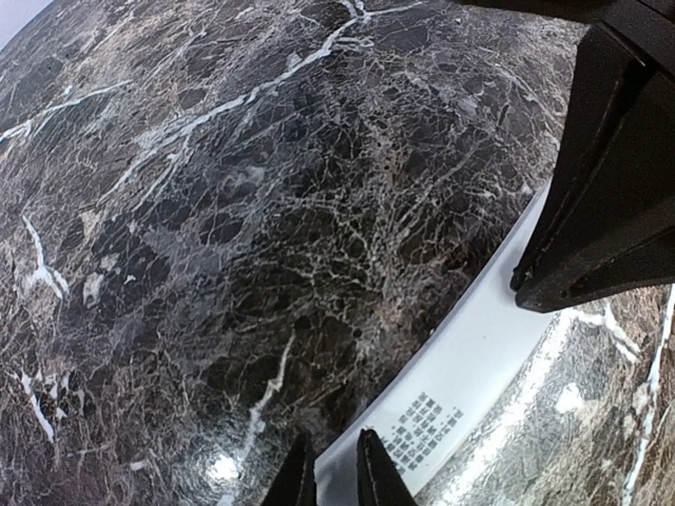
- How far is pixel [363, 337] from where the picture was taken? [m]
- Pixel [363, 337] sits about 0.131 m away.
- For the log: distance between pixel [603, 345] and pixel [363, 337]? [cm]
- Roughly 10.6 cm in a straight line.
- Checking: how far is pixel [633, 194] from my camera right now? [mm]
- It's roughly 48 mm from the lens.
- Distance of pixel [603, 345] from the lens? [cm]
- I'd estimate 12.1 cm.
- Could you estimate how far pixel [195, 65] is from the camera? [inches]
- The camera is 7.3 in from pixel [195, 65].
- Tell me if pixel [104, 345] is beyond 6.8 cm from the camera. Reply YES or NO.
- YES.
